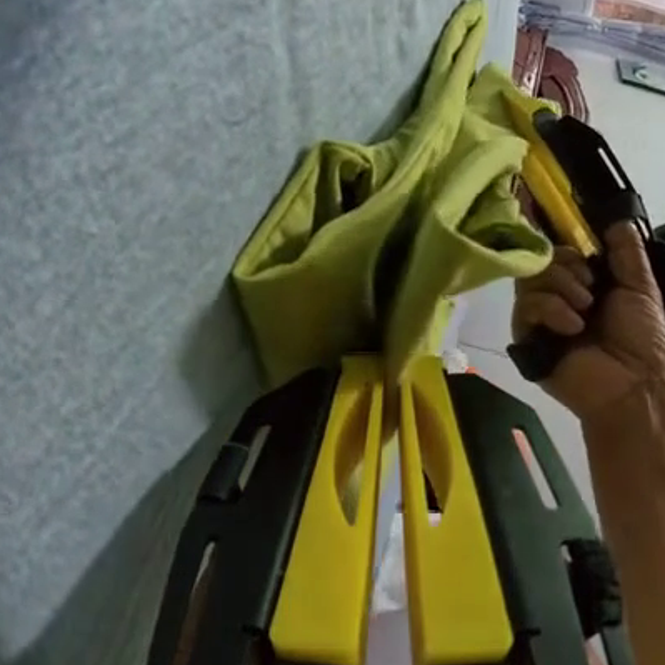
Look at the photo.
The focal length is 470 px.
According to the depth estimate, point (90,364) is 107 mm from the camera.
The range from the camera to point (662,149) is 2570 mm.
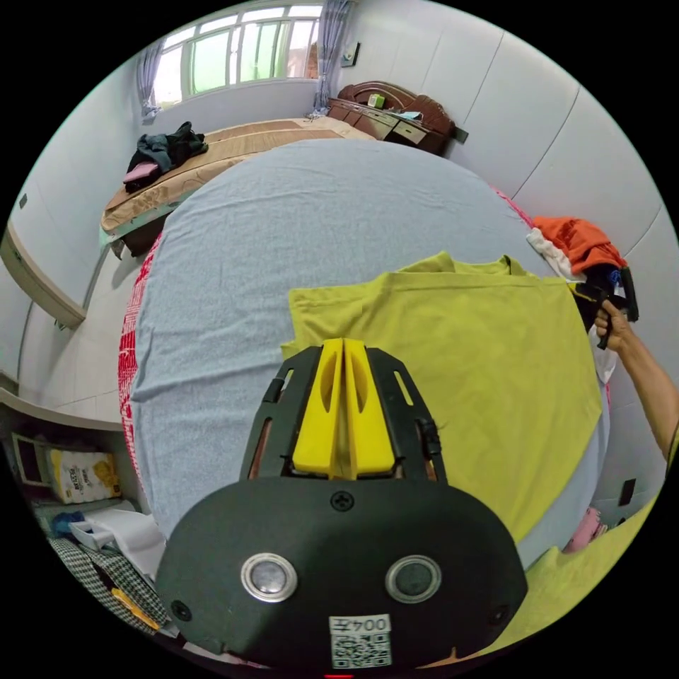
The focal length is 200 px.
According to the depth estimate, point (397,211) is 340 mm from the camera.
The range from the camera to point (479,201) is 472 mm.
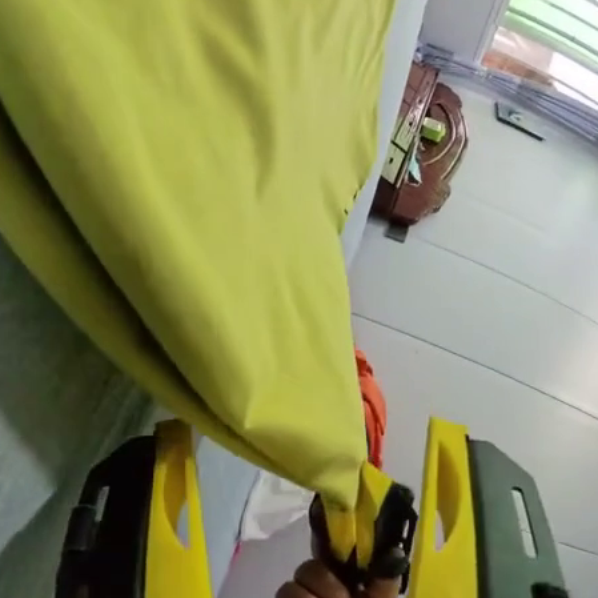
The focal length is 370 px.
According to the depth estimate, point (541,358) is 1716 mm from the camera.
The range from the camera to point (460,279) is 1952 mm.
